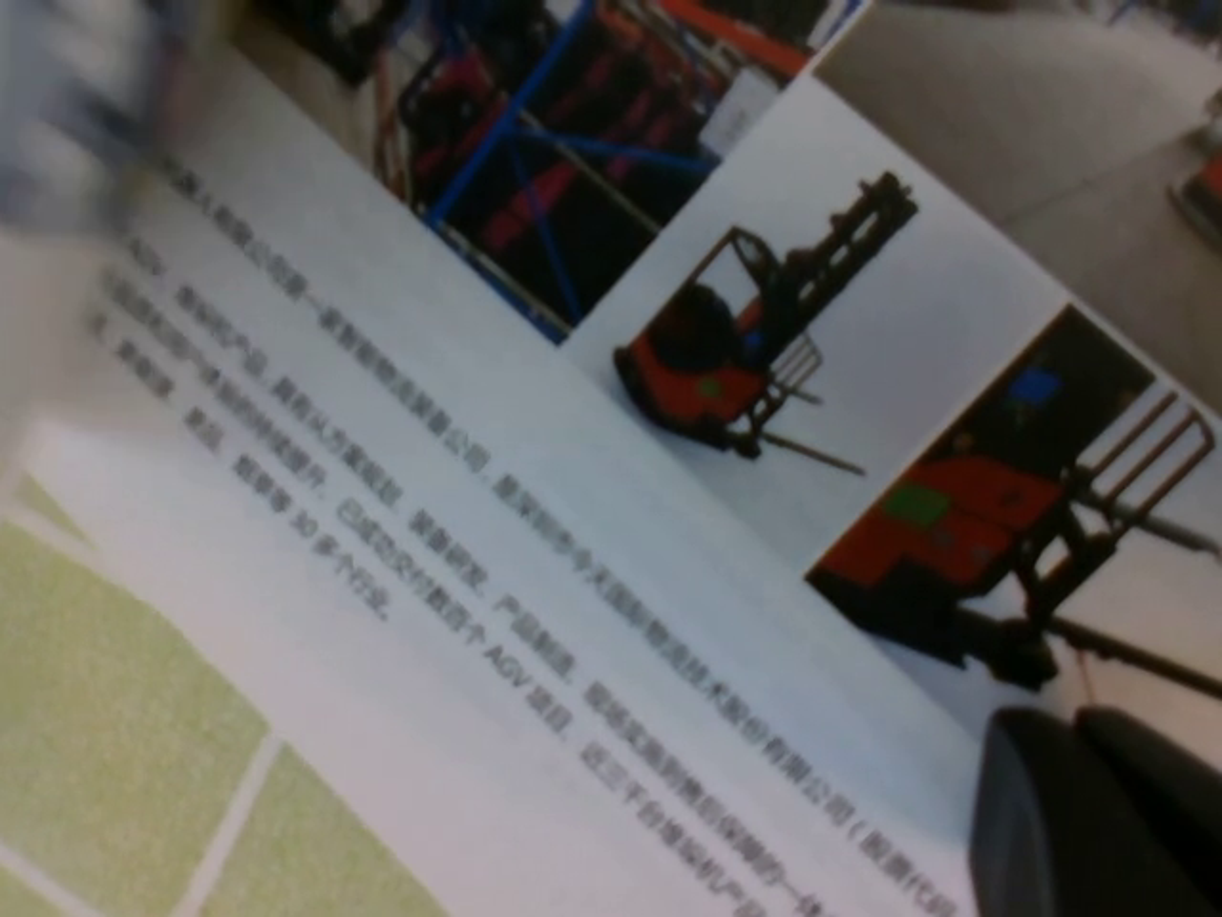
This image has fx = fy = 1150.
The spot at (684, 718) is 0 millimeters above the work surface.
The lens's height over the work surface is 132 millimeters.
